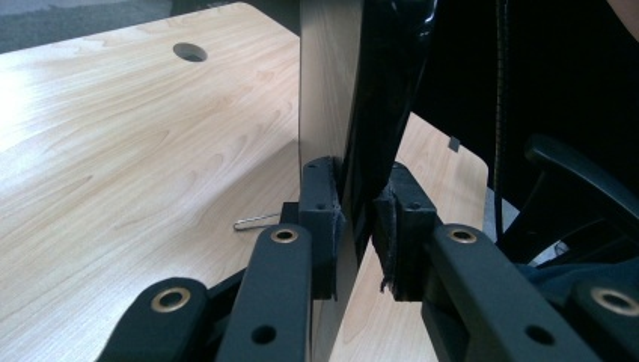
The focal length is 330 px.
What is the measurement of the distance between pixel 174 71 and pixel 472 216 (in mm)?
486

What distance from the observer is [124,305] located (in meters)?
0.251

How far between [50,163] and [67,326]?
0.505 ft

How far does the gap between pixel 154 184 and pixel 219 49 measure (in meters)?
0.294

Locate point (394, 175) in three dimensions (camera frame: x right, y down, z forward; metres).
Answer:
(0.023, -0.002, 0.099)

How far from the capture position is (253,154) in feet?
1.336

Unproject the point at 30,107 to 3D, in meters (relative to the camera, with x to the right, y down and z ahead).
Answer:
(-0.291, -0.074, 0.327)

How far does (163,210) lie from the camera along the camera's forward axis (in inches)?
12.33

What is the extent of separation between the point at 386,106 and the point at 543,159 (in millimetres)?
482

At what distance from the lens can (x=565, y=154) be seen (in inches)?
18.34

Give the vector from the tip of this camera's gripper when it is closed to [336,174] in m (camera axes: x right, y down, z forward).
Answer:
(-0.005, -0.004, -0.016)

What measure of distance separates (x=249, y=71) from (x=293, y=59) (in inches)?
4.38

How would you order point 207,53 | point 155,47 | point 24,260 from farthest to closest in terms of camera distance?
point 207,53, point 155,47, point 24,260

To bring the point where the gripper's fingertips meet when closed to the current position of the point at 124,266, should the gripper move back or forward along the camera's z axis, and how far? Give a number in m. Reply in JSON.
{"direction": "forward", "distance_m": 0.157}

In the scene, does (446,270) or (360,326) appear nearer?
(446,270)

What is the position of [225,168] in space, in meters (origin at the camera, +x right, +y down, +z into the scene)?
(-0.108, -0.015, 0.376)

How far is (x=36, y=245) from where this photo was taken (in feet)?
0.831

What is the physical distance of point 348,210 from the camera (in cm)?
9.2

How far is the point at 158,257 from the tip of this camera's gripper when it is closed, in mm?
237

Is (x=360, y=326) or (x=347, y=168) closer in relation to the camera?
(x=347, y=168)

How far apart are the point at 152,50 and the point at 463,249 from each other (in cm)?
51.2

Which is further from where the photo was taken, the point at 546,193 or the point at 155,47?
the point at 546,193

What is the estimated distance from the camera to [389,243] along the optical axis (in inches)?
3.21

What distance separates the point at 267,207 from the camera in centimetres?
36.4

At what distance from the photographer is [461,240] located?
0.241ft

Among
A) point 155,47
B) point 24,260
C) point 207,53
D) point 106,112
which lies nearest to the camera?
point 24,260

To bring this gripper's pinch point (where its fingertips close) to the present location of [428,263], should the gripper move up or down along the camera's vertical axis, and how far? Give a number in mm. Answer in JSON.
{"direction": "down", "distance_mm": 18}
